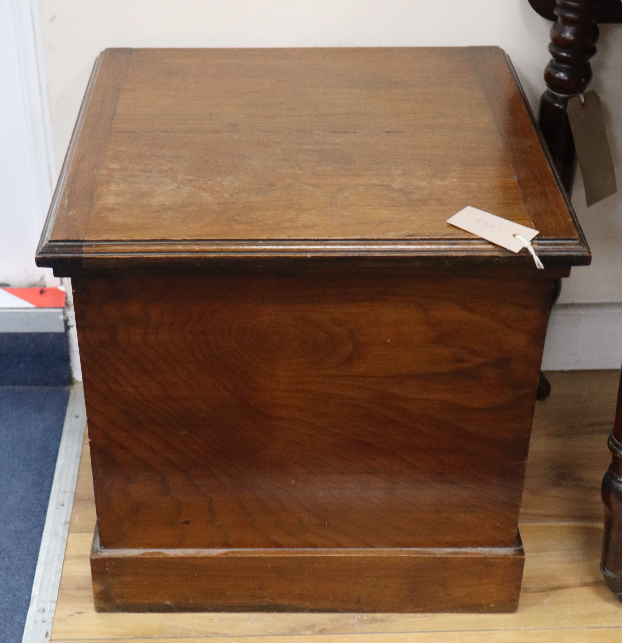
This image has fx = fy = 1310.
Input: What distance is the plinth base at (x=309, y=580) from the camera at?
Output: 1.4 m
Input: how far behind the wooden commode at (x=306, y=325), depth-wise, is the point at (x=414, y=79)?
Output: 0.2 m
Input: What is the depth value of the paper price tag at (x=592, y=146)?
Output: 1.4 m
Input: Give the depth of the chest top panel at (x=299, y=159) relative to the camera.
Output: 1.3 m
